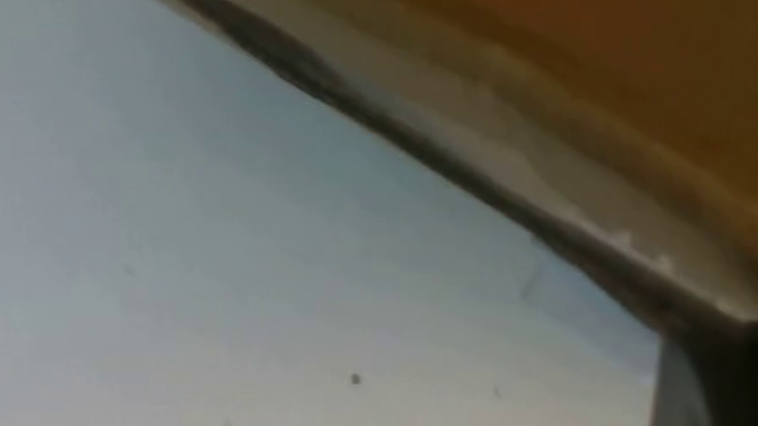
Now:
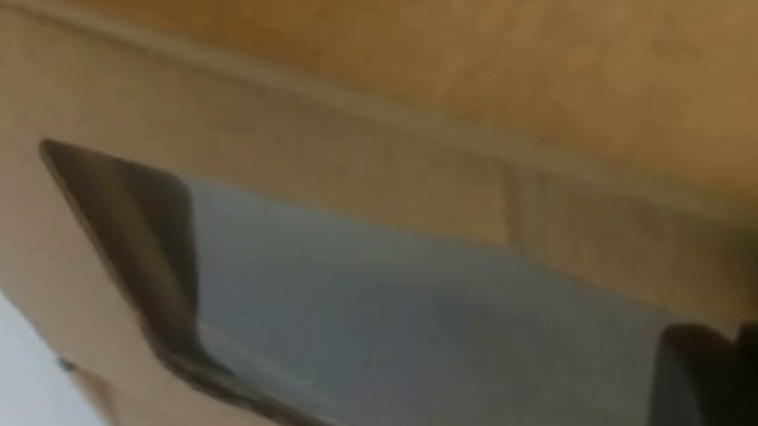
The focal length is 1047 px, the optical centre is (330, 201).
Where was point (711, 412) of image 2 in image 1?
on the gripper
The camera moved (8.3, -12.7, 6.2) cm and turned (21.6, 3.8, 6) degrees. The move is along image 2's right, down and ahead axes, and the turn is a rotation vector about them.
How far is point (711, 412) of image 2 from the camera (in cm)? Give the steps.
In image 1: it moves with the camera, so can't triangulate
Depth by eye ≈ 9.1 cm
